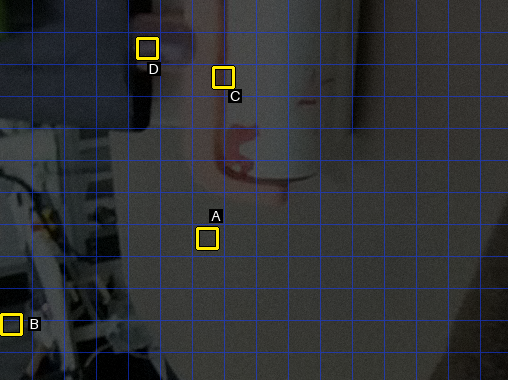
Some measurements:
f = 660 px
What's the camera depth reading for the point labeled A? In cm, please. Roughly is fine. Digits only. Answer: 50
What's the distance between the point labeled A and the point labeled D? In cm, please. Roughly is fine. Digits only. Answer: 24
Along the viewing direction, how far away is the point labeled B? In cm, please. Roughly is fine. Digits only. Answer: 515
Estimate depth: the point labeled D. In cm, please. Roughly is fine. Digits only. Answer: 29
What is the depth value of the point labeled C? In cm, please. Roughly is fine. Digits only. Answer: 28
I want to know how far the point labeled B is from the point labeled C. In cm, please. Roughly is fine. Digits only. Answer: 536
